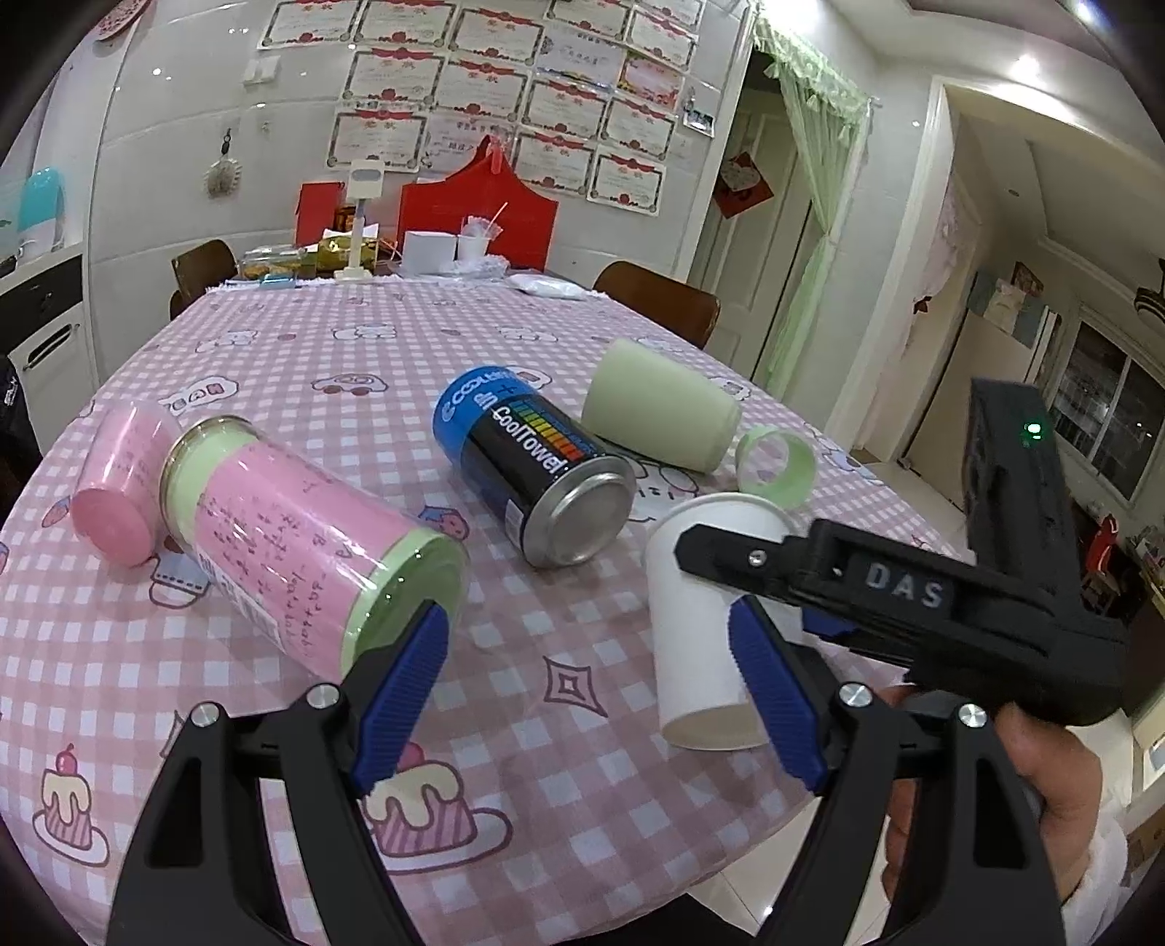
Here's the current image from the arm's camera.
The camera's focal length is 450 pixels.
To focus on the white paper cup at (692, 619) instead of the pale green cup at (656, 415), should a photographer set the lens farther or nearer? Nearer.
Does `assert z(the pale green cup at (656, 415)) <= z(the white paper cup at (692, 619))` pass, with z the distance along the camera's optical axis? No.
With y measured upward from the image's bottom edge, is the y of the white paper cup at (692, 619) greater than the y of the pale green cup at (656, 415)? No.
